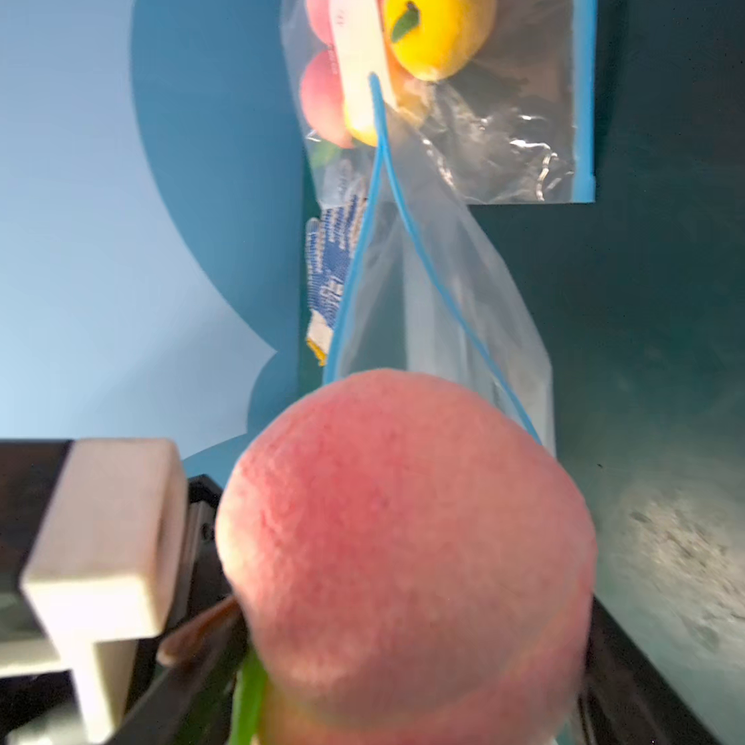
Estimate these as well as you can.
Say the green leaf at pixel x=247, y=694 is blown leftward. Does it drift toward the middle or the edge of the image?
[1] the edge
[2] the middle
1
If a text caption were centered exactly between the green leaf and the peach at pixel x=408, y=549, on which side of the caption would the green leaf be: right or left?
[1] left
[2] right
1
